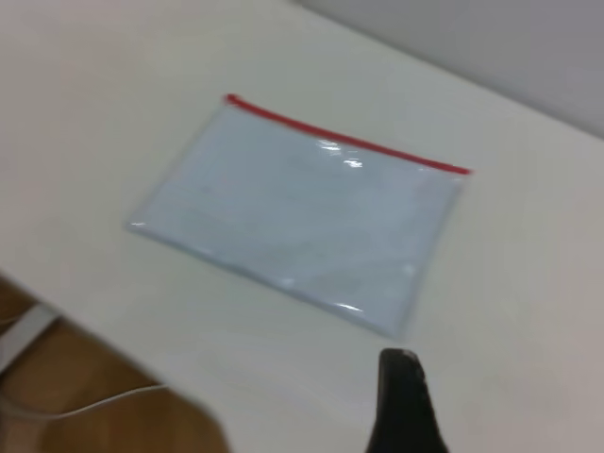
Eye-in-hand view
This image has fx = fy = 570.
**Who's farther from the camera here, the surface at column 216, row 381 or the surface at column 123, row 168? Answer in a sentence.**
Measured from the camera, the farther of the surface at column 216, row 381 and the surface at column 123, row 168 is the surface at column 123, row 168.

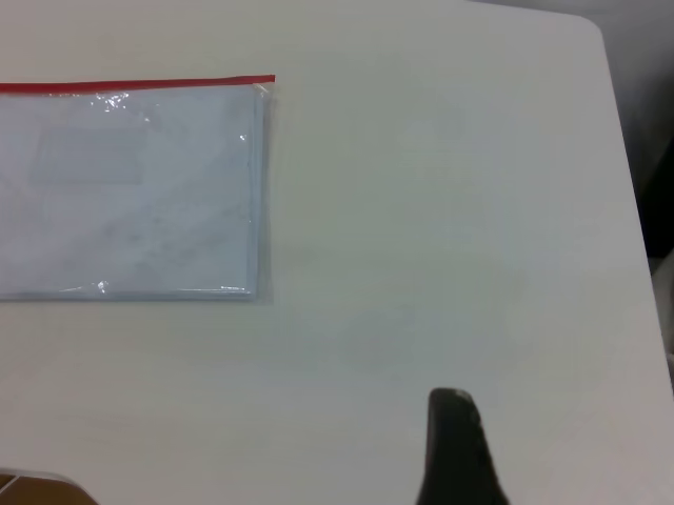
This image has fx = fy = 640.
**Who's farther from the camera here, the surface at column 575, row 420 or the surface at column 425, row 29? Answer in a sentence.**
Measured from the camera, the farther of the surface at column 575, row 420 and the surface at column 425, row 29 is the surface at column 425, row 29.

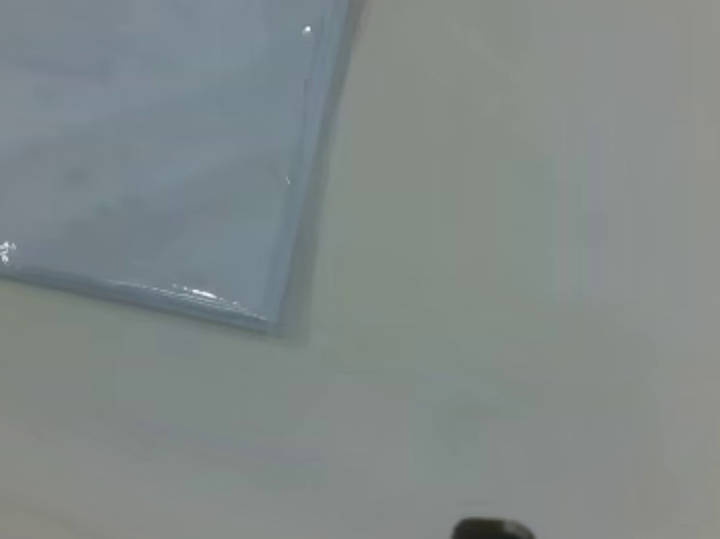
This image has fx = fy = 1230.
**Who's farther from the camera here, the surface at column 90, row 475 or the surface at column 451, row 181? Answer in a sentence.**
Measured from the camera, the farther of the surface at column 90, row 475 and the surface at column 451, row 181 is the surface at column 451, row 181.

